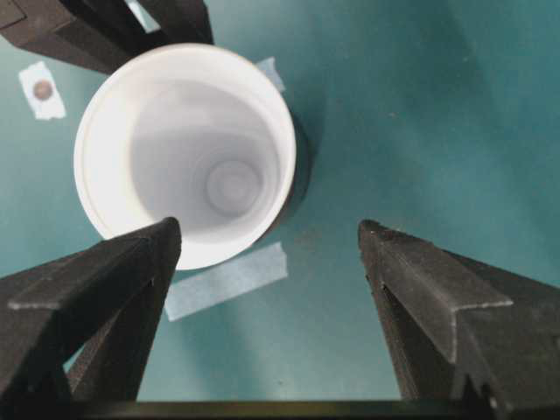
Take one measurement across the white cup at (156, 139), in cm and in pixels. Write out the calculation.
True span ≈ 7.5 cm
Endpoints: (86, 110), (287, 195)
Apparent span = √((287 − 86)² + (195 − 110)²) = 218 px
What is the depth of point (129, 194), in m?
0.214
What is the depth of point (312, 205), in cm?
28.3
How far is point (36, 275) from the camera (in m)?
0.105
